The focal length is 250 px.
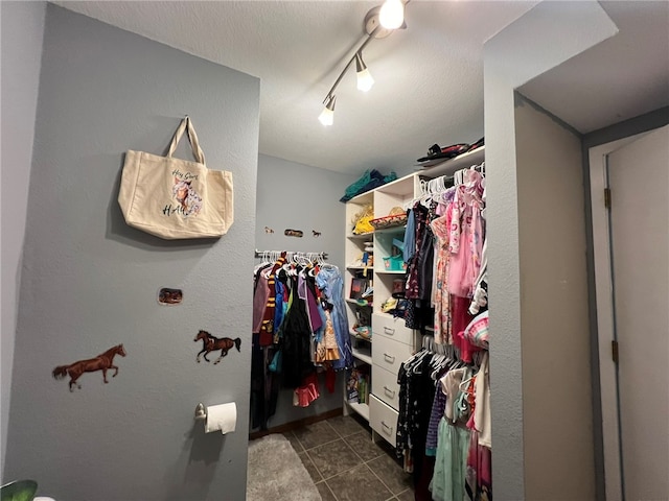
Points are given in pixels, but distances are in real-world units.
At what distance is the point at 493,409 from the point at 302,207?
197cm

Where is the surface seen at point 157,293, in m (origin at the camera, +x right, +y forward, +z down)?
(-0.70, 0.99, 0.17)

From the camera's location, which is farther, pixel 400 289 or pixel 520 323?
pixel 400 289

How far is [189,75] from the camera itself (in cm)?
110

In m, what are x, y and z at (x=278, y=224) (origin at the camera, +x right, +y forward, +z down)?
(-0.51, 2.26, -0.23)

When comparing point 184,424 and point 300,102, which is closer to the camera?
point 184,424

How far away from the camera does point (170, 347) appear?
39.6 inches

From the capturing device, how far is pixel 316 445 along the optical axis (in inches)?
79.2

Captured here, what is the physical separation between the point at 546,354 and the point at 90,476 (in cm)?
170

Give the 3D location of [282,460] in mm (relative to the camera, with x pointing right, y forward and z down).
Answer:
(-369, 1786, 1503)

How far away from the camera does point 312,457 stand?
6.17 feet

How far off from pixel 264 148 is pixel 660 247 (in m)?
2.30

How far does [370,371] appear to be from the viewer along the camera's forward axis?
95.6 inches

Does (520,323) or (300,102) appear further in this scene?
(300,102)

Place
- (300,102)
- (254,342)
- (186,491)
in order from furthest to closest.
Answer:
(254,342)
(300,102)
(186,491)

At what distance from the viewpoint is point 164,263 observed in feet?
3.31

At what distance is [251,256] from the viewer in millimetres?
1183

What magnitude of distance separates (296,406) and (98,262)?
198 centimetres

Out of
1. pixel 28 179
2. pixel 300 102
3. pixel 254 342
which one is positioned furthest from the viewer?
pixel 254 342

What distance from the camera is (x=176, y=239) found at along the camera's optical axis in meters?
1.01

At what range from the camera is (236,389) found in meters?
1.12

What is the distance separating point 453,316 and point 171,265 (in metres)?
1.38

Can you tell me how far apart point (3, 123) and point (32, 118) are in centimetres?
22
